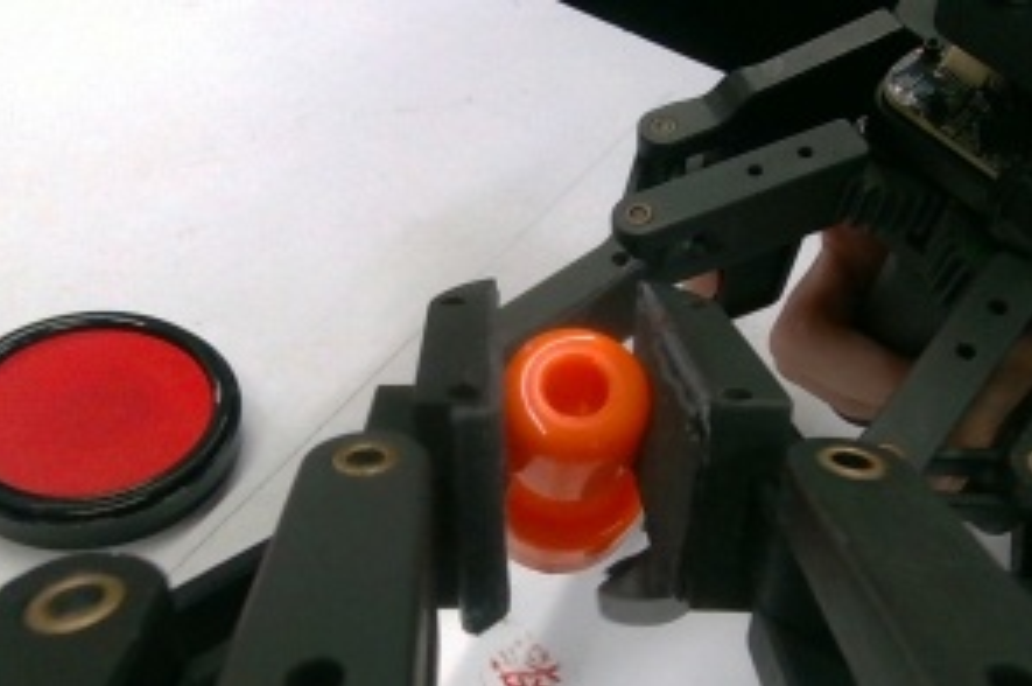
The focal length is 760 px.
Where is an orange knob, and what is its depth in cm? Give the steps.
Position in the image: (571, 376)
Edge pixels: (577, 330), (577, 568)
Size in pixels = 568 − 330 = 238 px
Actual size ≈ 3.2 cm
Distance from the camera = focal length × actual size ÷ size in pixels = 760 × 3.2 ÷ 238 = 10.2 cm
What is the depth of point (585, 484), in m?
0.10
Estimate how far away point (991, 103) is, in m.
0.14
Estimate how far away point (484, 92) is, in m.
0.37
